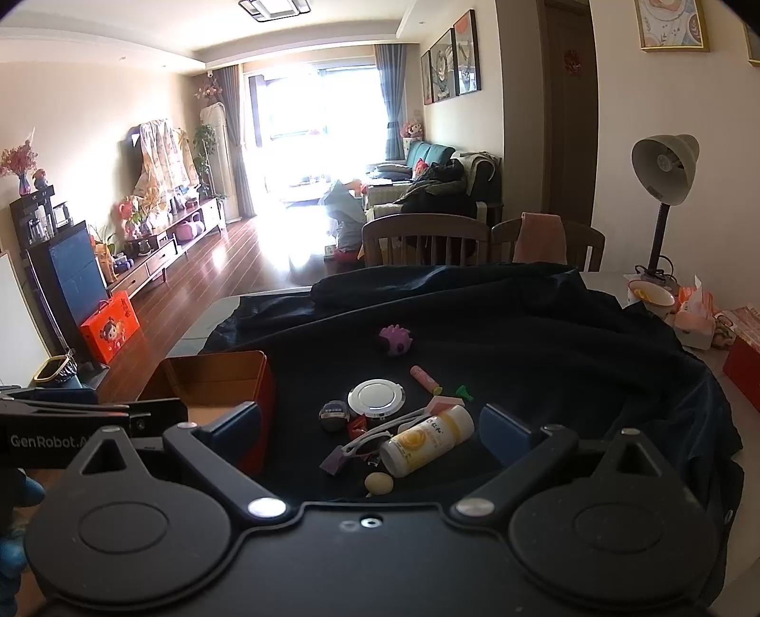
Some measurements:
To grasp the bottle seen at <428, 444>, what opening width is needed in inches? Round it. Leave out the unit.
2
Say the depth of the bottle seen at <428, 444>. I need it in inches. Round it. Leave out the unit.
14
